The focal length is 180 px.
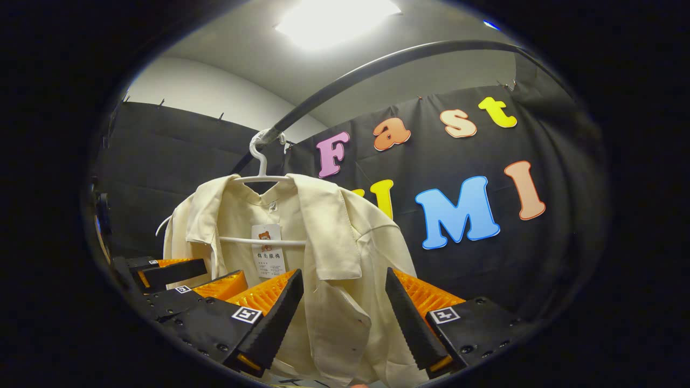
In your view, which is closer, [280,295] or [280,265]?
[280,295]

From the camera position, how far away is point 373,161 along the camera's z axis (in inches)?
36.69

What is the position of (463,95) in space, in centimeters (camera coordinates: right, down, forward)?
(74.4, -74.2, 71.1)

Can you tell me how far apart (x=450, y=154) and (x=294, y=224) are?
78.8 centimetres

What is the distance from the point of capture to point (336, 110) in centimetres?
237.6

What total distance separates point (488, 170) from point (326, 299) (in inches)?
32.09

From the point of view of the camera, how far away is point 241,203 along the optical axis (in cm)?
23.7

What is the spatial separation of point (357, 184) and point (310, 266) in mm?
795

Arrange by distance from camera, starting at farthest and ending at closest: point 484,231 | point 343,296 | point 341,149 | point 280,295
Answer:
point 341,149
point 484,231
point 343,296
point 280,295

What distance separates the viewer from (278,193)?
0.250 m

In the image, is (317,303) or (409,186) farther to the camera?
(409,186)

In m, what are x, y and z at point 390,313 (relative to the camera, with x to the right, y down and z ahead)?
(0.057, 0.173, 0.174)

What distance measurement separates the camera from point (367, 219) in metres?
0.215

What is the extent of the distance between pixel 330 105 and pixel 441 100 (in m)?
1.890

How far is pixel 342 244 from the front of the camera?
6.49 inches

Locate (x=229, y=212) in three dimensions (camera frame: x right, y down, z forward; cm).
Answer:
(-17.2, 2.5, 20.8)

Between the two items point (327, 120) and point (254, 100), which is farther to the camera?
point (327, 120)

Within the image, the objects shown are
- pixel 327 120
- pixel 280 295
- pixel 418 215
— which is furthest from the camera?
pixel 327 120

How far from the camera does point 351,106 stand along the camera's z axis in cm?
227.2

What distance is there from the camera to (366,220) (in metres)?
0.214

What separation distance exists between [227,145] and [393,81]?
2.146 m

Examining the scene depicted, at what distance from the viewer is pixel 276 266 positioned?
8.14 inches

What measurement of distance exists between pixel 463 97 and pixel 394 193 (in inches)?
33.61
